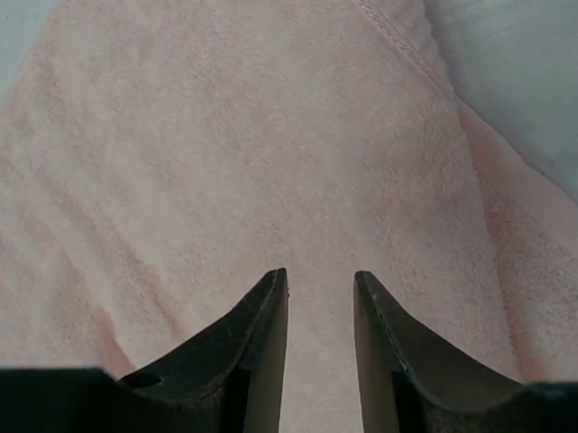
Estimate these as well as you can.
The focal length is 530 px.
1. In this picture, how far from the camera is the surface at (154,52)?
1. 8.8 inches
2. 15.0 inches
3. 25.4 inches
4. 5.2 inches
1.
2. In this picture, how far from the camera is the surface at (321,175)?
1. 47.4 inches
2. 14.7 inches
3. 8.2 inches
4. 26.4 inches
3.
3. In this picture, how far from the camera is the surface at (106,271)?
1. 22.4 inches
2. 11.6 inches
2.
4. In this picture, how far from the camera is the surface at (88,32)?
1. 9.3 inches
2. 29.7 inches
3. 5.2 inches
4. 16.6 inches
1.
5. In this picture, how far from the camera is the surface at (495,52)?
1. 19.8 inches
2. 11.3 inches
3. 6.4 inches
3.
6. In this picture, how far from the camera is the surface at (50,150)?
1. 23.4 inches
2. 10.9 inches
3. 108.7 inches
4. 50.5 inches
2.
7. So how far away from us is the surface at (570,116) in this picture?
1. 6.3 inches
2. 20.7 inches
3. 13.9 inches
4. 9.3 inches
1.
